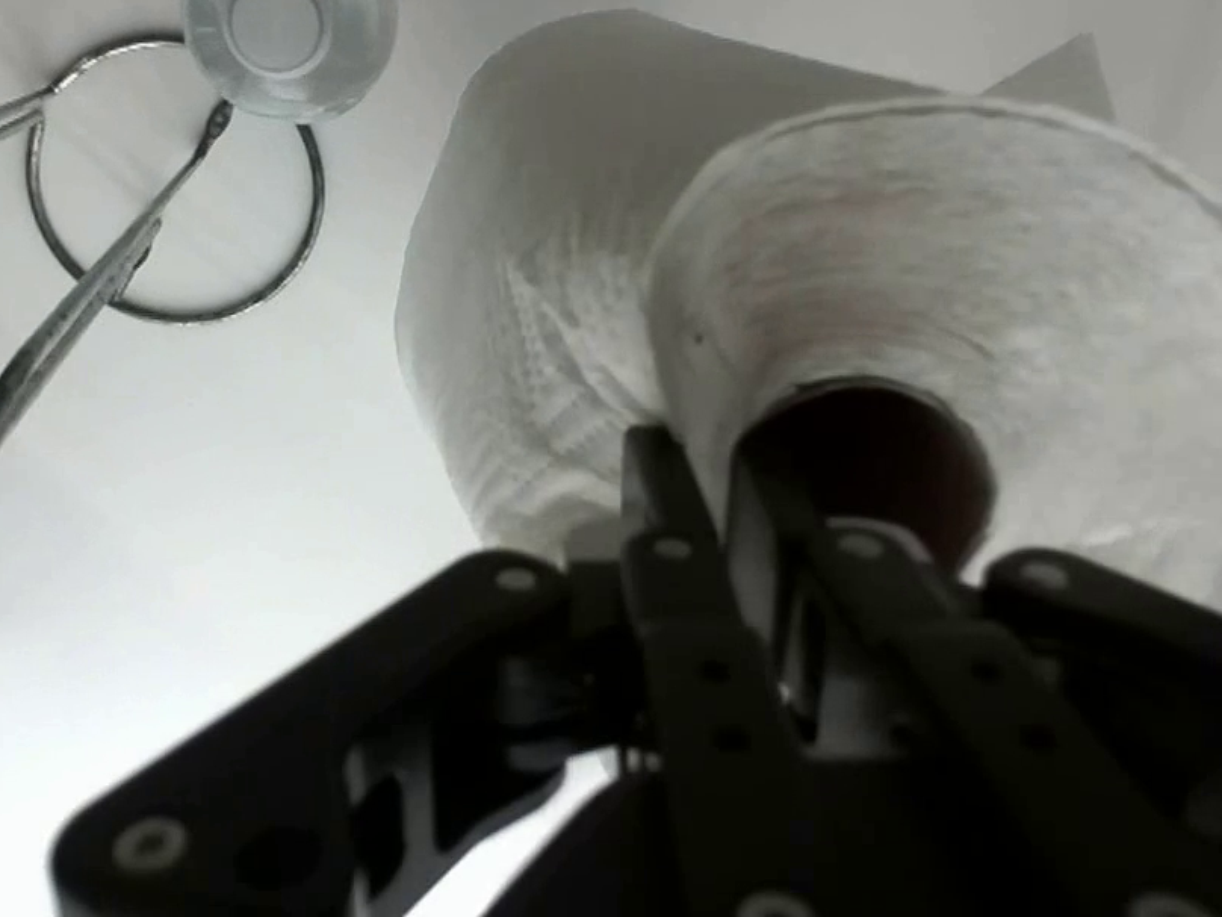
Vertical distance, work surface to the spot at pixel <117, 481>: 0.0 inches.
